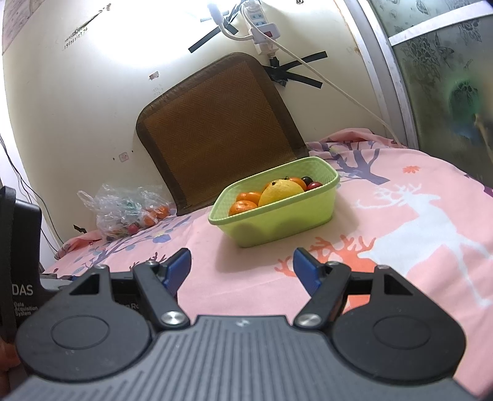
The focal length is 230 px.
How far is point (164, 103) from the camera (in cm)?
56.0
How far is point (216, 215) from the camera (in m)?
0.314
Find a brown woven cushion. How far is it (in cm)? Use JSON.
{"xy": [223, 127], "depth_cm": 56.4}
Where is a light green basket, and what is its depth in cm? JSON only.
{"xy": [293, 215], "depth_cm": 26.0}
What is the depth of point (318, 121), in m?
0.555
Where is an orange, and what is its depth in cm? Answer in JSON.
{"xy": [240, 206], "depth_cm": 28.4}
